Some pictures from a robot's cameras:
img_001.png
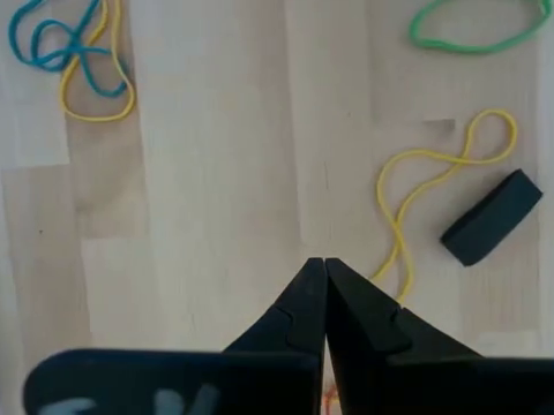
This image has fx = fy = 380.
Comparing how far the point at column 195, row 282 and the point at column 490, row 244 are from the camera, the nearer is the point at column 490, row 244.
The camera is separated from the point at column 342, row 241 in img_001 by 23 cm.
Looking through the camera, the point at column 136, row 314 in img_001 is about 24 cm away.
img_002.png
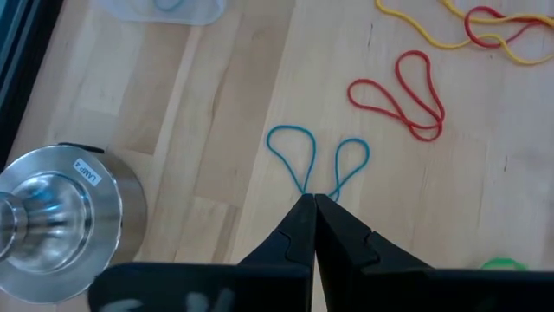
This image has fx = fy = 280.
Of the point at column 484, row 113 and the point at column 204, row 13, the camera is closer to the point at column 484, row 113.
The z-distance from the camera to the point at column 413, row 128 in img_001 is 22 cm.
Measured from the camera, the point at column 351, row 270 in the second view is 6 cm away.
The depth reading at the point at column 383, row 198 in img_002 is 23 cm.
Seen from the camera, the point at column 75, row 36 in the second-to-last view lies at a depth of 23 cm.
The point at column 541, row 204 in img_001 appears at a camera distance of 22 cm.
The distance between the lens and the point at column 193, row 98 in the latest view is 26 cm.
